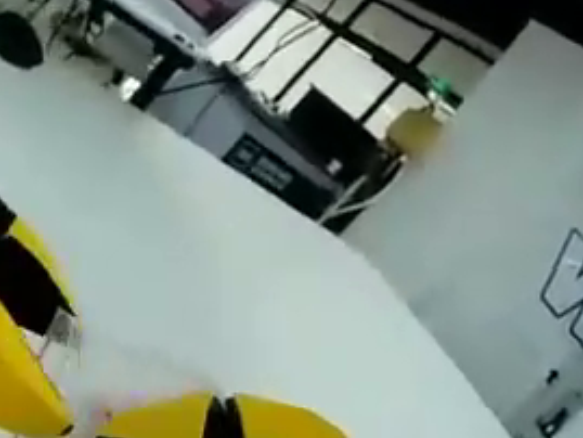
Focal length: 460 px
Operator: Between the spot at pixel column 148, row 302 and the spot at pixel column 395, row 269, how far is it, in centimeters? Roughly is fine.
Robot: About 279 cm.
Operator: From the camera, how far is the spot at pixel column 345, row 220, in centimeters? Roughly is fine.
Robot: Somewhere near 317 cm.
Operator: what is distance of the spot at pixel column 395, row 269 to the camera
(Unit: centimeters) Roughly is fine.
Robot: That's 296 cm.
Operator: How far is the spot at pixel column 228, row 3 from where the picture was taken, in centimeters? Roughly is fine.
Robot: Looks like 59 cm.
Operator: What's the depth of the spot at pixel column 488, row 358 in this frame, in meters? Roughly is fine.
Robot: About 2.52 m from the camera.
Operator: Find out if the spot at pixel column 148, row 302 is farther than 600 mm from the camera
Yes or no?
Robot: no
